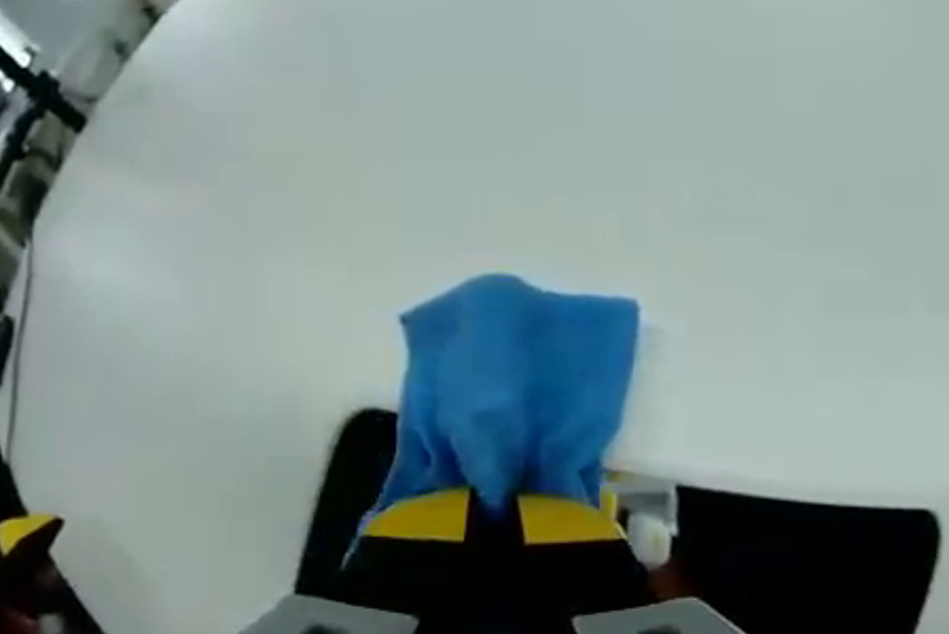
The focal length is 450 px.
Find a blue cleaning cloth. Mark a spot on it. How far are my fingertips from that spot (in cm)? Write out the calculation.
Where the fingertips would meet: at (508, 474), depth ≈ 12.8 cm
Blue cleaning cloth: at (520, 367), depth ≈ 11.4 cm
Forward = object depth - fingertip depth = 11.4 - 12.8 = -1.4 cm
Right of the fingertips ≈ 0.1 cm
Down from the fingertips ≈ -3.6 cm
Distance = √(forward² + right² + down²) = √((-1.4)² + 0.1² + (-3.6)²) = 3.9 cm
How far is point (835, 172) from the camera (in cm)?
13.9
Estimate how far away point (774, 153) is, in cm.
15.0
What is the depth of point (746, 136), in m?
0.157
